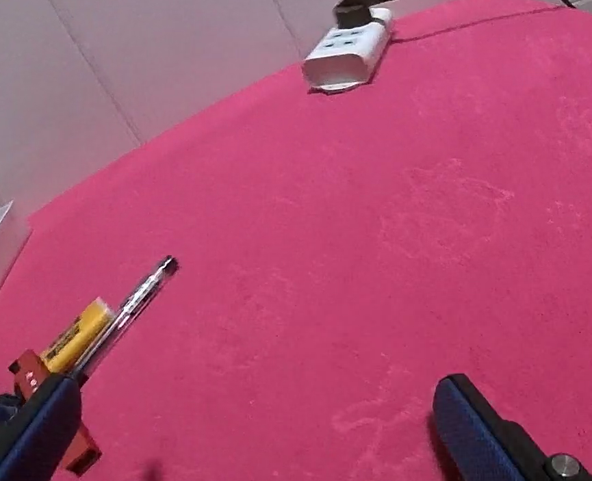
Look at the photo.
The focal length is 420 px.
Input: Who's closer to the camera, the surface at (50, 313) or the surface at (233, 20)?
Output: surface at (50, 313)
Input: What's the depth of the surface at (541, 30) in this frame in inches?
Output: 10.9
Input: Calculate the distance from the surface at (541, 30) to the surface at (233, 20). (in inches)
Output: 11.3
Input: the depth at the surface at (35, 150) in inches?
Output: 15.5
Input: what is distance of the surface at (183, 389) to the camera
(in inches)
Output: 6.7
Input: Let me know the depth of the surface at (231, 201). (in inches)
Output: 10.4
